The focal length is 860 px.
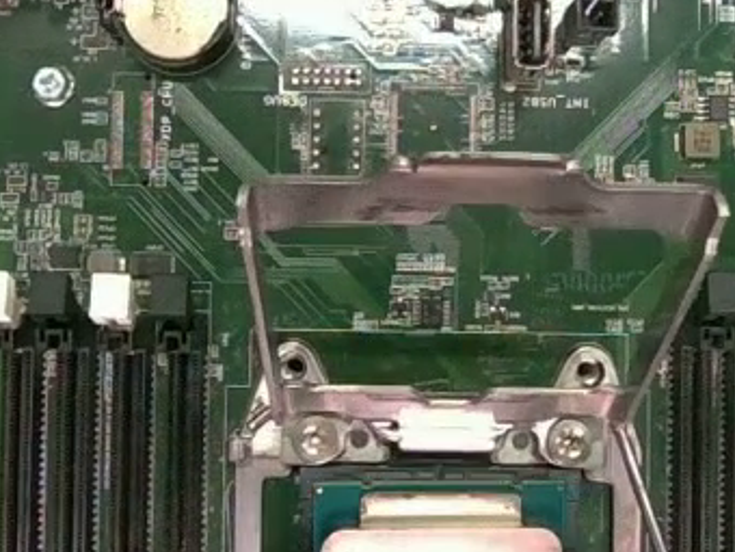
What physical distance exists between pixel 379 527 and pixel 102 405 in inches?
2.20

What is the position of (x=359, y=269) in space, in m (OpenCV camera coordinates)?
(-0.001, -0.001, 0.165)

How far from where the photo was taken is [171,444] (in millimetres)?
162

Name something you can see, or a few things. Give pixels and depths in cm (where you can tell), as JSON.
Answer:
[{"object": "open socket", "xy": [437, 429], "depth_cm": 15.9}, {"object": "thin lever rod", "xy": [660, 550], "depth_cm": 16.1}, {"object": "hinged load plate", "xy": [480, 193]}]

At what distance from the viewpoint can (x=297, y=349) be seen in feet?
0.536

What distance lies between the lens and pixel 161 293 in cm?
14.9

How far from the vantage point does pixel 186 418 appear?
0.531 ft

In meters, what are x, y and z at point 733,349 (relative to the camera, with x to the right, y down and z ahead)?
(0.069, 0.014, 0.159)

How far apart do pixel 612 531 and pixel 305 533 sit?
0.058 meters

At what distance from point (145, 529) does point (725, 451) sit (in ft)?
0.362

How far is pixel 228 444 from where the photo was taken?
0.162 m

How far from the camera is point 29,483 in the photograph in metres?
0.161

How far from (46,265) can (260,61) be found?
0.057 m

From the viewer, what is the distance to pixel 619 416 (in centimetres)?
16.3

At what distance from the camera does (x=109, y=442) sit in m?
0.161
